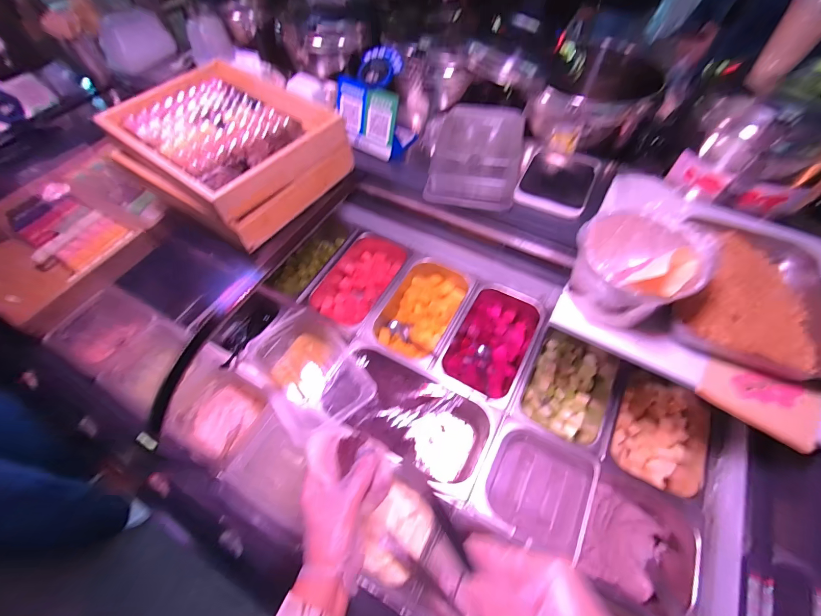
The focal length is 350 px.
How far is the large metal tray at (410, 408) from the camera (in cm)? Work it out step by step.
Edge pixels: (353, 353), (490, 427)
Physical size ≈ 30.3 cm
Apparent size = √((490 - 353)² + (427 - 353)²) = 156 px
Distance from the camera = focal length · physical size / apparent size = 350 · 30.3 / 156 = 68.0 cm
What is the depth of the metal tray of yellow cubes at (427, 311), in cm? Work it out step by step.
Edge pixels: (442, 264), (397, 355)
Physical size ≈ 22.8 cm
Apparent size = √((442 - 397)² + (355 - 264)²) = 102 px
Distance from the camera = focal length · physical size / apparent size = 350 · 22.8 / 102 = 78.2 cm
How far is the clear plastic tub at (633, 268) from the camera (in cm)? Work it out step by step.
Edge pixels: (571, 269), (713, 269)
Physical size ≈ 20.5 cm
Apparent size = 713 - 571 = 142 px
Distance from the camera = focal length · physical size / apparent size = 350 · 20.5 / 142 = 50.5 cm
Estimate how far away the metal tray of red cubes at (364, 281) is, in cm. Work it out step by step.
Edge pixels: (387, 238), (328, 318)
Physical size ≈ 23.7 cm
Apparent size = √((387 - 328)² + (318 - 238)²) = 99 px
Distance from the camera = focal length · physical size / apparent size = 350 · 23.7 / 99 = 83.8 cm
